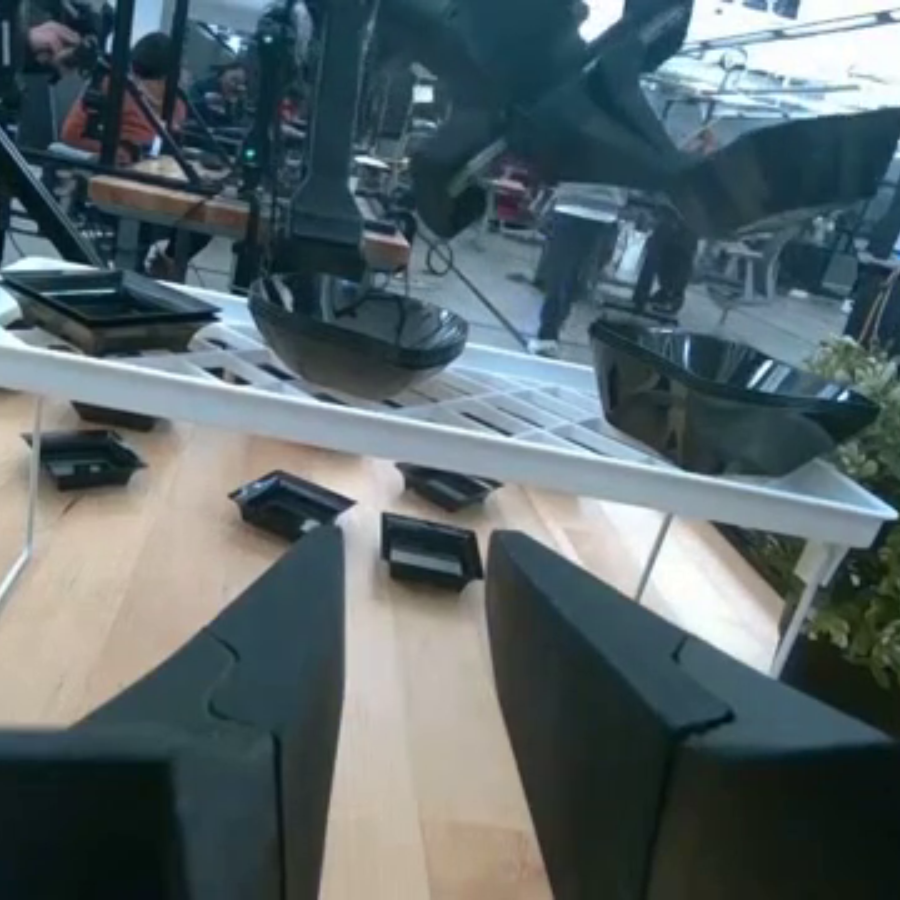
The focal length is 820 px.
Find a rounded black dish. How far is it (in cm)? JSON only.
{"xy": [733, 413], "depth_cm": 27.3}
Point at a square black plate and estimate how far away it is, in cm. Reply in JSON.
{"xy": [428, 548], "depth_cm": 48.2}
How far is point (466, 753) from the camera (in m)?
0.333
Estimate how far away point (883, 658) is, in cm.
29.6
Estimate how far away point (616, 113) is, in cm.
38.3
